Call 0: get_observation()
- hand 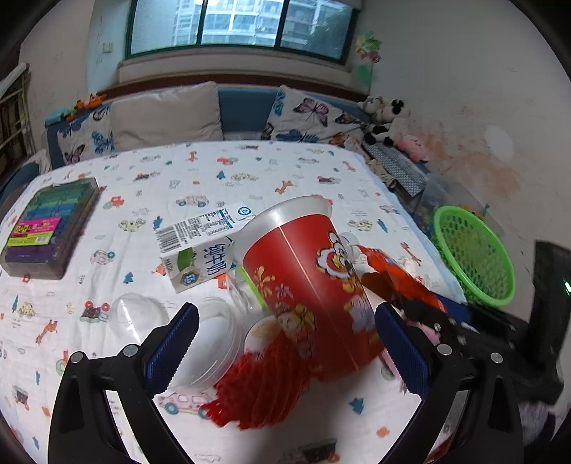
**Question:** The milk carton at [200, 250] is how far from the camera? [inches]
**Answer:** 7.8 in

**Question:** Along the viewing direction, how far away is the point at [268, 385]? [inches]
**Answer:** 4.8 in

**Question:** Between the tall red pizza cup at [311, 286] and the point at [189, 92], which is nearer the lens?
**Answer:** the tall red pizza cup at [311, 286]

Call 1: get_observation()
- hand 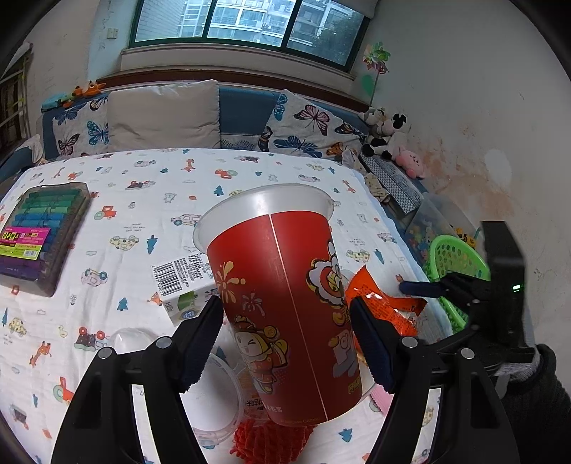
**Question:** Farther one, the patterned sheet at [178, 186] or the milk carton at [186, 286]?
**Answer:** the patterned sheet

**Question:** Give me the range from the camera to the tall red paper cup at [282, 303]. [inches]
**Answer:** 3.6 in

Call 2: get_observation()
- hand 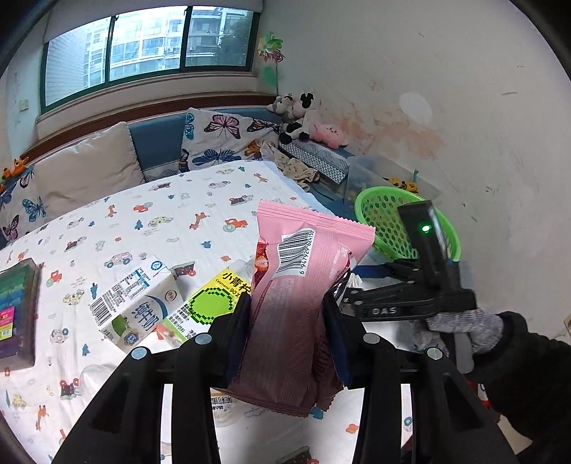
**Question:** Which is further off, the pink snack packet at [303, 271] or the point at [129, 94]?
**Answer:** the point at [129, 94]

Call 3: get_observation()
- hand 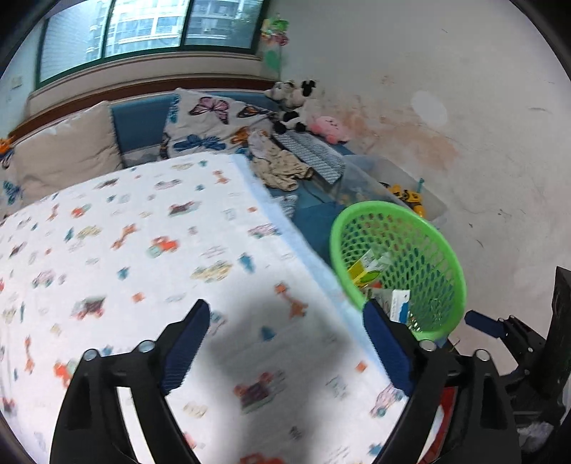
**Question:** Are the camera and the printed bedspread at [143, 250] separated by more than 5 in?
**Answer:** yes

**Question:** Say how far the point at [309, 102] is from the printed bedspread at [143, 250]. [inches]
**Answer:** 46.1 in

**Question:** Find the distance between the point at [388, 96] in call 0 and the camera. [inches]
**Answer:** 47.2 in

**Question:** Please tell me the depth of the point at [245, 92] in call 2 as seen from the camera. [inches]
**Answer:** 62.4 in

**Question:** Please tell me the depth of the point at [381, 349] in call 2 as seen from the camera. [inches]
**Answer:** 2.6 in

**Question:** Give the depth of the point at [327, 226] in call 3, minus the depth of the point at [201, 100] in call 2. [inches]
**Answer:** -13.0 in

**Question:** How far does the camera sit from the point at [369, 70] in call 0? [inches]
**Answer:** 45.8 in

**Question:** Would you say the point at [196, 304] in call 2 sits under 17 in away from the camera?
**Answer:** yes

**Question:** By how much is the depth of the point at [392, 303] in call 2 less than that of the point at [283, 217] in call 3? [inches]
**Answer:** 7.5 in

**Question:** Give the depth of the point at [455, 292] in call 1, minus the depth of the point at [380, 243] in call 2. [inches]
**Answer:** -7.3 in

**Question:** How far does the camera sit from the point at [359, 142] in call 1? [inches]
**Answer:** 47.3 in

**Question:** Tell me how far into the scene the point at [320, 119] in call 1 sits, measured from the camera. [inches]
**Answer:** 42.0 in

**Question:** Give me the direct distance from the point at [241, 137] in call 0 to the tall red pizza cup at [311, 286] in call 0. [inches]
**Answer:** 47.3 in

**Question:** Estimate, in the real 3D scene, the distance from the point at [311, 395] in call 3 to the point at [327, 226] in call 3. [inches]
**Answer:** 28.6 in

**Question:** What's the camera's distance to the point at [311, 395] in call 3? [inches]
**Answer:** 7.2 in

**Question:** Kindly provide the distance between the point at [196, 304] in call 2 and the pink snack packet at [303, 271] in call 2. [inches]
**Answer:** 5.7 in

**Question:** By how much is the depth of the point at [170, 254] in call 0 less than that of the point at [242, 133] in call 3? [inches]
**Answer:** 33.1 in

